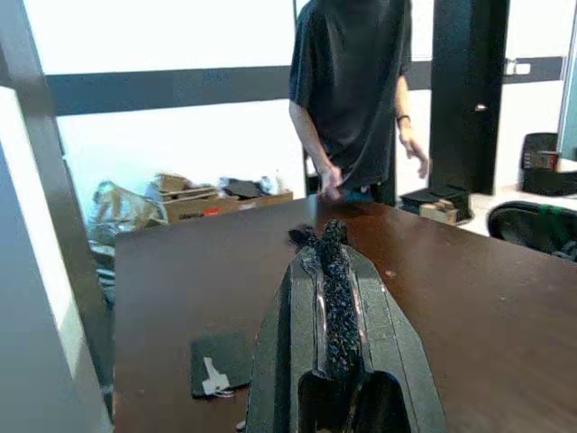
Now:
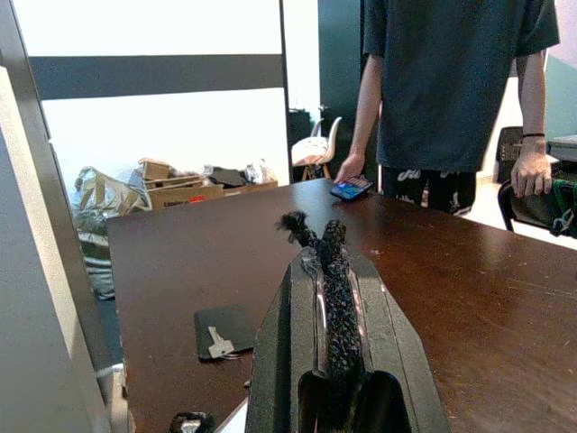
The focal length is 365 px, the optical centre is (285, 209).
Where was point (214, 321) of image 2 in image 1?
[210, 352]
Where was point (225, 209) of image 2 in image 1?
[234, 225]
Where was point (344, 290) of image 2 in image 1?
on the gripper
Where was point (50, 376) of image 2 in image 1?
[52, 398]
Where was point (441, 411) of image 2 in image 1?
on the gripper
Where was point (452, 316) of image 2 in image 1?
[470, 350]
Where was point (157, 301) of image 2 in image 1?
[155, 327]
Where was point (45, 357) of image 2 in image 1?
[48, 379]
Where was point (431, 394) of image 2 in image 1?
on the gripper
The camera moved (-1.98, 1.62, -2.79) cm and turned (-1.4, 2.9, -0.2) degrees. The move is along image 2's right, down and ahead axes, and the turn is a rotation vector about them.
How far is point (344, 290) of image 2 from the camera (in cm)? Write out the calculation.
In image 1: it moves with the camera, so can't triangulate
Depth by eye ~ 8.5 cm
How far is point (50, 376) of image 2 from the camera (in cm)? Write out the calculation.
In image 1: (52, 398)
Lens distortion: small
Without the rotation = (52, 398) rotated by (1.4, -2.9, 0.2) degrees = (28, 392)
Parallax in x = 28 - 50 = -22 px
Pixels from centre = 28 - 285 = -257 px
Depth = (focal length * move right - pixels from centre * move ahead) / parallax = (365 * (-1.98) - (-257) * (-2.79)) / (-22) = (-722.7 - 717.03) / (-22) = -1439.73 / (-22) = 65.4 cm
